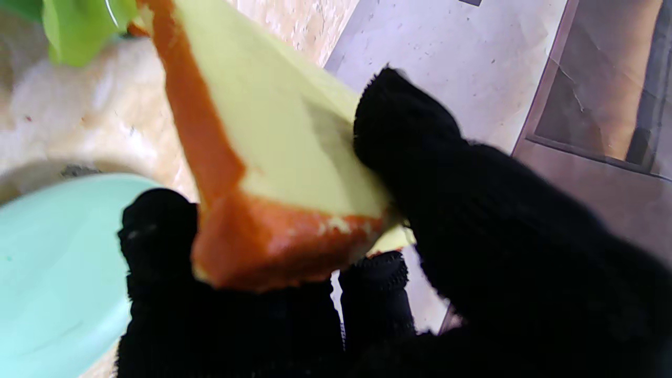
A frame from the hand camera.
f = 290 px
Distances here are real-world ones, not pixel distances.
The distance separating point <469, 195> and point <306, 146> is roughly 4 centimetres.
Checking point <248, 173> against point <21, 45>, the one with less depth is point <248, 173>.
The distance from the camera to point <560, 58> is 45 centimetres.
